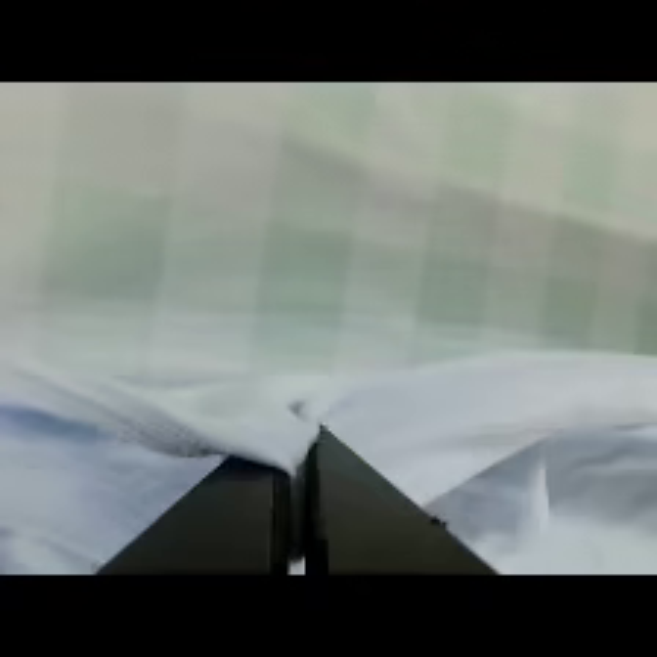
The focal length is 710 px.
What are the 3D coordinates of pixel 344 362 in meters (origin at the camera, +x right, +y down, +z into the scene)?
(0.016, 0.009, 0.295)

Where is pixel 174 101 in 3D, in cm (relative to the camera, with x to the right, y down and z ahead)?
(-4.6, -8.3, 24.5)

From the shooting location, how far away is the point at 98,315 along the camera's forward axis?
0.793ft

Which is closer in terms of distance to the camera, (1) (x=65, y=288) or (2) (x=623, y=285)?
(1) (x=65, y=288)

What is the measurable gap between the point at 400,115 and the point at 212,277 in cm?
10.7

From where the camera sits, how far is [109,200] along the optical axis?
9.40 inches

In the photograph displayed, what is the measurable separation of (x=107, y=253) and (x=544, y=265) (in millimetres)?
212

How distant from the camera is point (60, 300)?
235mm

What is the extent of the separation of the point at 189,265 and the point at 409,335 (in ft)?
0.35

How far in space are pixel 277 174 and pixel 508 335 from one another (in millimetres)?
143

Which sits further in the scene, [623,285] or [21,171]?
[623,285]

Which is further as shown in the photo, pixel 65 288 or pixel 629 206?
pixel 629 206

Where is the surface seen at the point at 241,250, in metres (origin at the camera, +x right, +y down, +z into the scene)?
(-0.024, -0.034, 0.265)

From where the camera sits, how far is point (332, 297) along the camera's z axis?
28.8cm

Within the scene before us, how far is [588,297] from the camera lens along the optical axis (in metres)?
0.36

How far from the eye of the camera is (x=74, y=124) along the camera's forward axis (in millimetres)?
230

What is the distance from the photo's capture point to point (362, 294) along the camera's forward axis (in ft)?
0.97

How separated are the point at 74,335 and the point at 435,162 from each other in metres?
0.17

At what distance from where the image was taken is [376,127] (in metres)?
0.29

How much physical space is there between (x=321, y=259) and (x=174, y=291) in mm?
63

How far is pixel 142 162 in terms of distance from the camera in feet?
0.79
